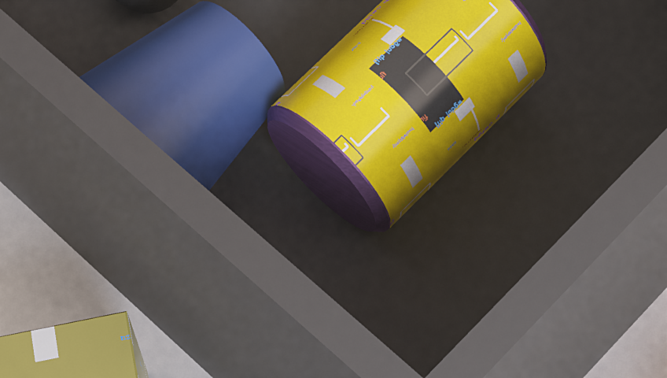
Measured in 3D, the distance from the point at column 566, row 80 to the can at column 404, row 101 is 12 cm.
The photo places the can at column 404, row 101 at a depth of 70 cm.
The scene depth at the point at column 27, row 313 is 74 cm.
Relative to the camera, the point at column 566, row 80 sits at a depth of 78 cm.
The point at column 606, row 179 is at a depth of 76 cm.
Relative to the camera, the point at column 226, row 243 sits at a depth of 57 cm.
The point at column 412, row 352 appears at a camera distance of 73 cm.
From the lens, the point at column 229, row 143 is about 72 cm away.
